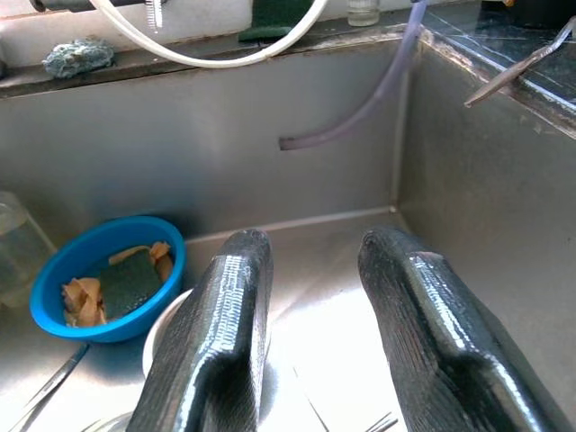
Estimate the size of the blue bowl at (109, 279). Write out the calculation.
Physical span ≈ 16.0 cm
Endpoints: (36, 279), (181, 279)
Apparent span = 181 - 36 = 145 px
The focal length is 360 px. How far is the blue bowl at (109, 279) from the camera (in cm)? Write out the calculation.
Distance from the camera = focal length × physical span / apparent span = 360 × 16.0 / 145 = 39.7 cm
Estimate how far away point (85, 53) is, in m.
0.329
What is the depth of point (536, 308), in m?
0.229
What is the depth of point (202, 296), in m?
0.065
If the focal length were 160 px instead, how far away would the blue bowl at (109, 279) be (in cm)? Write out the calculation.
Distance from the camera = focal length × physical span / apparent span = 160 × 16.0 / 145 = 17.7 cm
